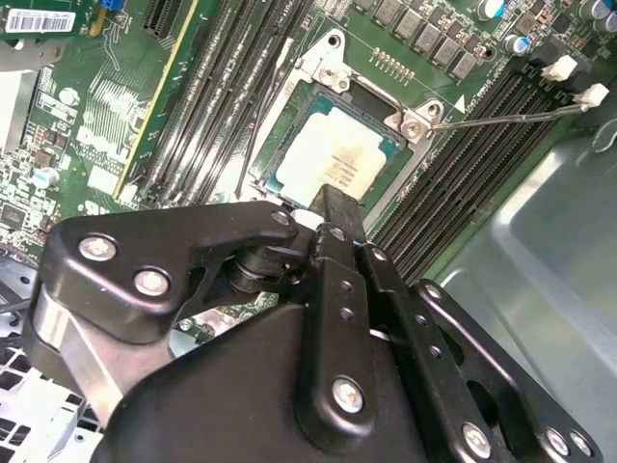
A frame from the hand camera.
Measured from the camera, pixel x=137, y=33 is 0.17 metres away.
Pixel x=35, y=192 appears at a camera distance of 0.20 metres.
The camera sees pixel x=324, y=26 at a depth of 0.17 metres.
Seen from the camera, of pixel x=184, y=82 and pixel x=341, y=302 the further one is pixel x=184, y=82.
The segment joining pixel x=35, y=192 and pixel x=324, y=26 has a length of 0.17 metres.
